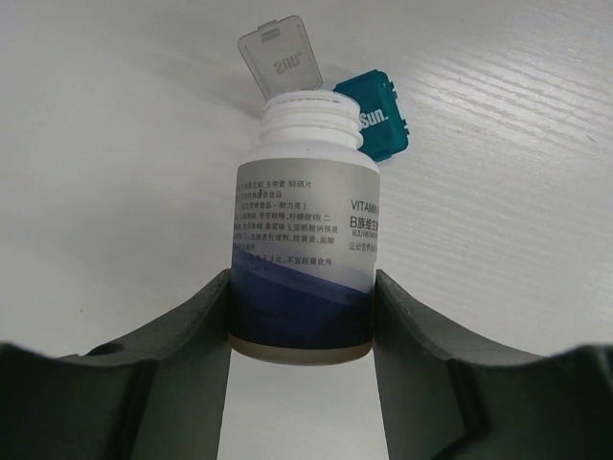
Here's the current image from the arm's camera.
The camera depth at point x=65, y=243 is 0.226 metres.
From the viewpoint, point x=567, y=337 is farther than point x=385, y=291 by approximately 0.090 metres.
Relative to the camera, point x=530, y=217 sits at a depth of 0.197 metres.
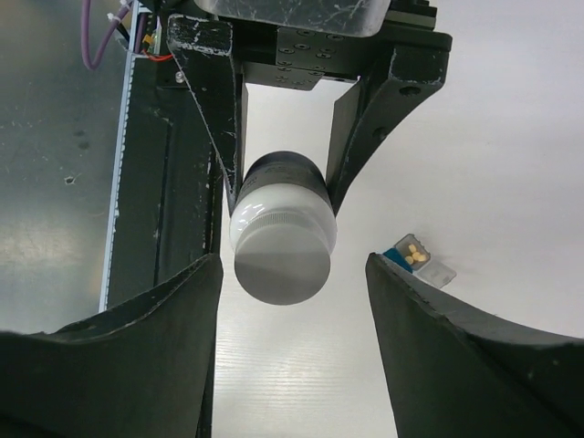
The camera depth at point x=541, y=106 is 0.458 metres.
From the viewpoint, point x=67, y=313 is farther than point x=404, y=52 by approximately 0.320 metres.
Relative to the camera, point x=404, y=333 sits at a depth of 0.100 metres.
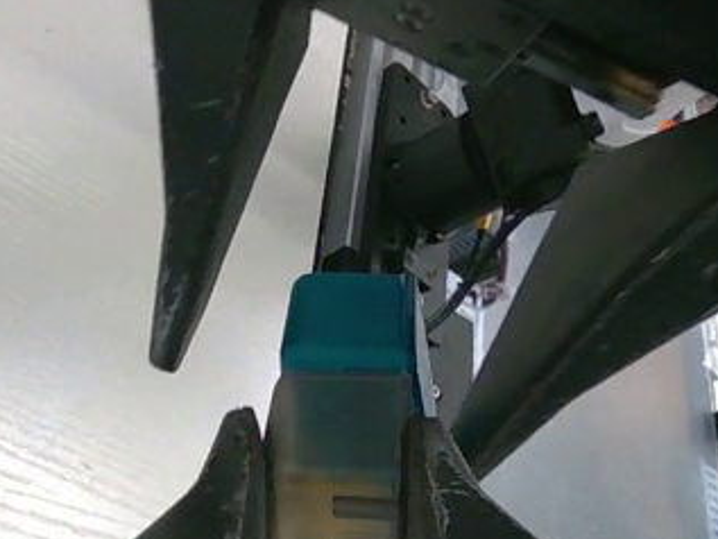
The camera depth at point x=644, y=379 is 0.768 metres.
From the viewpoint, point x=55, y=413 is farther than point x=664, y=272 by approximately 0.211 metres.
Relative to the camera, point x=238, y=401 sits at a depth of 0.420 metres.
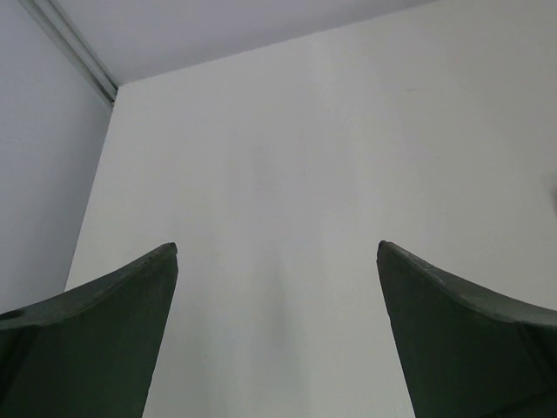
The camera depth at point x=309, y=274 is 0.333 metres.
Relative to the camera, point x=397, y=311 sits at a depth of 0.124 metres.
